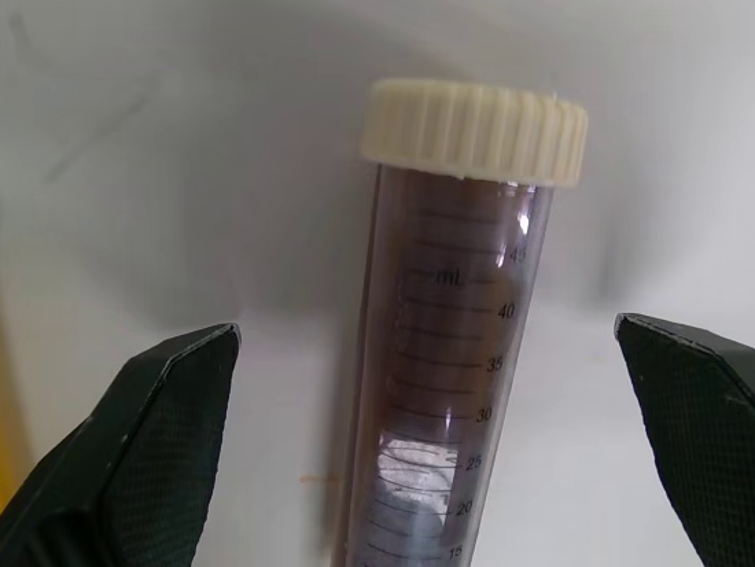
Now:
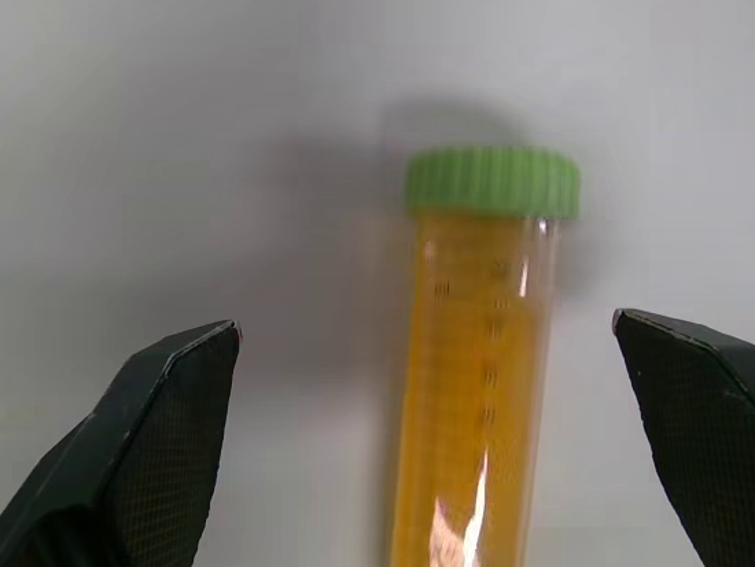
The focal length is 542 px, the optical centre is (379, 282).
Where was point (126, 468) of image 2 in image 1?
on the gripper
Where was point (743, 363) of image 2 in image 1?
on the gripper
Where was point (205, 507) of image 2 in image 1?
on the gripper
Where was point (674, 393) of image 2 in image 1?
on the gripper
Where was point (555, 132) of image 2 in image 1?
out of view
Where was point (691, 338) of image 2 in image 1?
on the gripper
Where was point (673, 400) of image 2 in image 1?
on the gripper
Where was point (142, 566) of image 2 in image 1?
on the gripper
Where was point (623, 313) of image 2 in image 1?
on the gripper
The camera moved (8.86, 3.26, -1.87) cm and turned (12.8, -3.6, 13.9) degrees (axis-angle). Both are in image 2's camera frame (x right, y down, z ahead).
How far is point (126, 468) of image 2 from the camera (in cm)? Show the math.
In image 1: it moves with the camera, so can't triangulate
Depth by eye ≈ 6.0 cm
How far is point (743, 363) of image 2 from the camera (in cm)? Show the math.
In image 1: it moves with the camera, so can't triangulate
Depth by eye ≈ 6.9 cm
